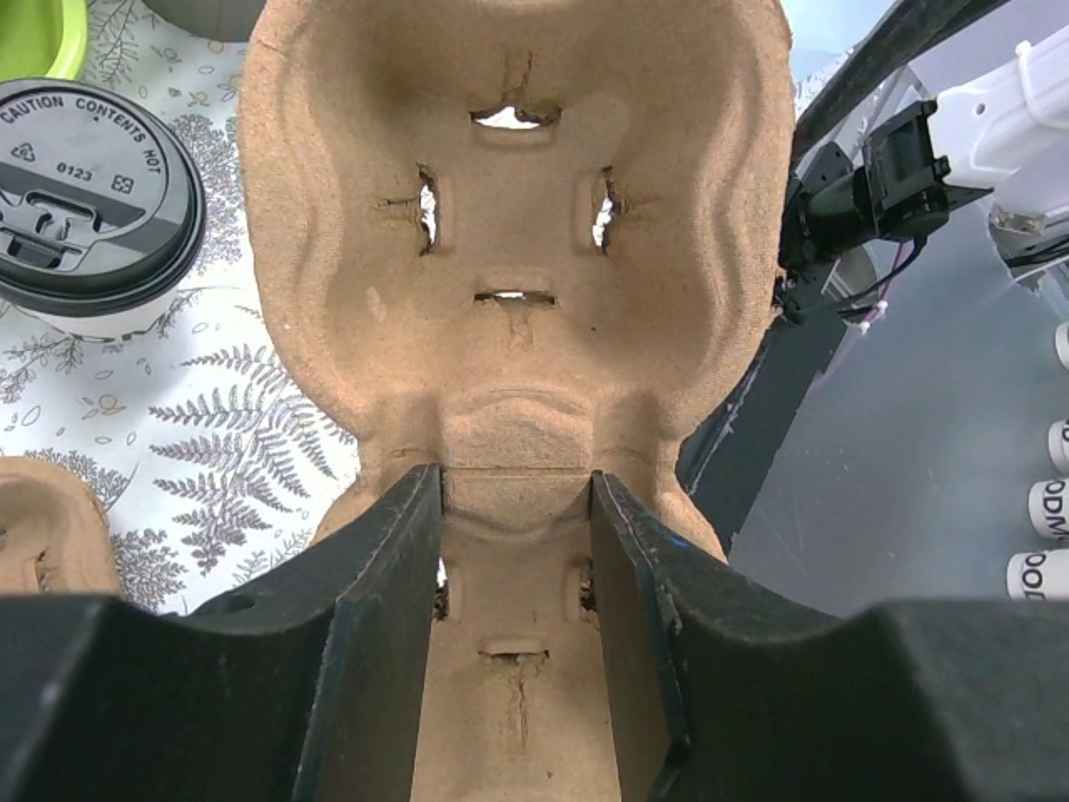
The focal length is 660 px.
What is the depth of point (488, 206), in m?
0.165
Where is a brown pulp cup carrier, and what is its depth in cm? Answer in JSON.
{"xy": [503, 350], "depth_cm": 15.3}
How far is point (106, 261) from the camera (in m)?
0.230
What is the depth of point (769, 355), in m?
0.549
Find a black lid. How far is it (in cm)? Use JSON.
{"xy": [102, 192], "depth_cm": 23.8}
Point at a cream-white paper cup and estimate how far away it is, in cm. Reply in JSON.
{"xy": [1038, 575], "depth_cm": 63.5}
